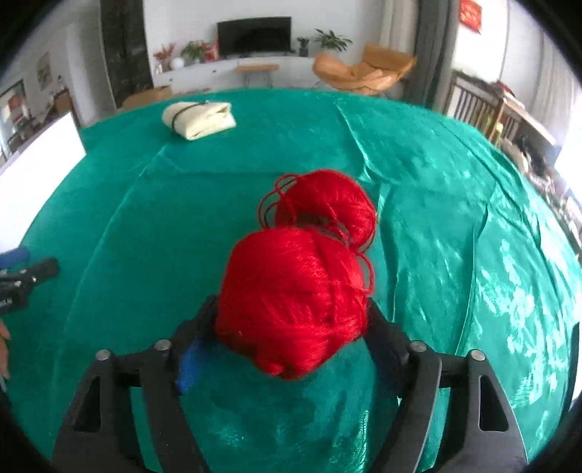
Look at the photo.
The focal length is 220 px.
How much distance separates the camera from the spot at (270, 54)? 76.3 in
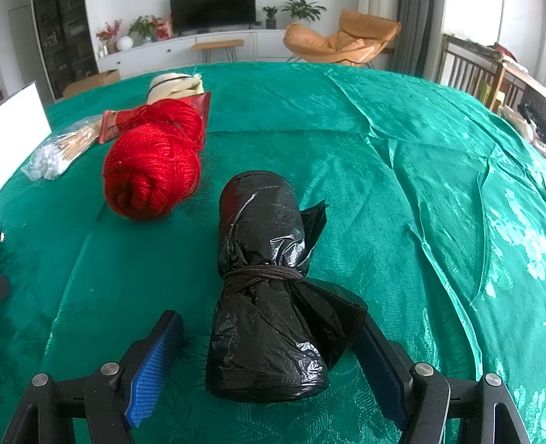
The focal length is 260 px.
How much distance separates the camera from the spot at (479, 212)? 6.9 in
